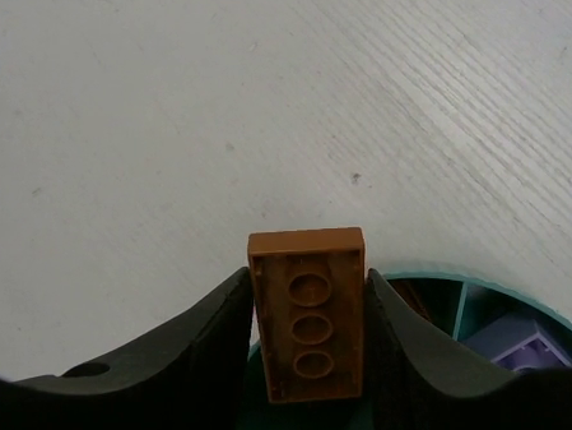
Find the difference in distance from the camera, the point at column 145, row 157 versus the point at column 189, row 343.
(A) 13.1 centimeters (B) 19.5 centimeters (C) 29.1 centimeters
Answer: (B)
Is the point at column 264, row 322 at a shallower depth than the point at column 74, row 55?
(A) No (B) Yes
Answer: (B)
What's the depth to the point at column 335, row 56?
(A) 12.8 centimeters (B) 25.9 centimeters (C) 3.1 centimeters (D) 6.3 centimeters
Answer: (B)
From the camera's point of view, which is nearer: the point at column 540, row 9 or the point at column 117, row 239?
(A) the point at column 117, row 239 (B) the point at column 540, row 9
Answer: (B)
Find the distance between the point at column 540, row 9 and the point at column 335, row 56.
(A) 5.7 centimeters (B) 10.3 centimeters
Answer: (B)
